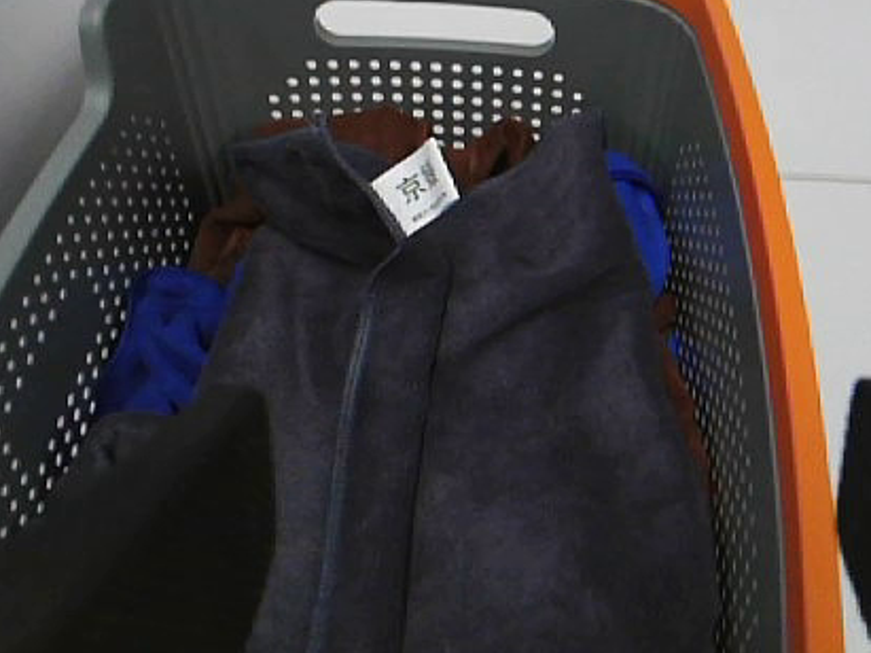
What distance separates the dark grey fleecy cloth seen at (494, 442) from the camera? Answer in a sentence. The depth is 0.424 m.
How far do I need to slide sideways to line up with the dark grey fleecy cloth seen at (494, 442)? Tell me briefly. Around 0.020 m to the left.
